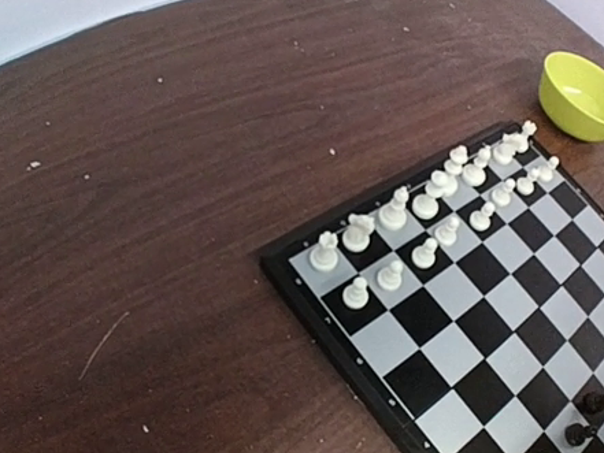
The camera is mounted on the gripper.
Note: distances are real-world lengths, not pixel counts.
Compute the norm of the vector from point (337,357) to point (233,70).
29.0 cm
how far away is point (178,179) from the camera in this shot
34.8 cm
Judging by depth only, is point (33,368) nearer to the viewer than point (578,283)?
yes
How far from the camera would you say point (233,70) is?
42.4 cm
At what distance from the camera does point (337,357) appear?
26.8 cm
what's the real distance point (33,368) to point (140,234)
12.0 cm
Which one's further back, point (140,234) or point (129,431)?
point (140,234)
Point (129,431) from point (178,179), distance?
18.8 cm
